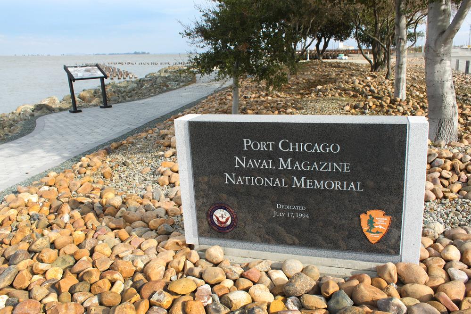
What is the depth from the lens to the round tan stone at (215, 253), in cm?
346.3
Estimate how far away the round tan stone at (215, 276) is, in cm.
309.6
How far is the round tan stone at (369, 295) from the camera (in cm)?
274.6
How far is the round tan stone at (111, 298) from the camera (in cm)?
288.5
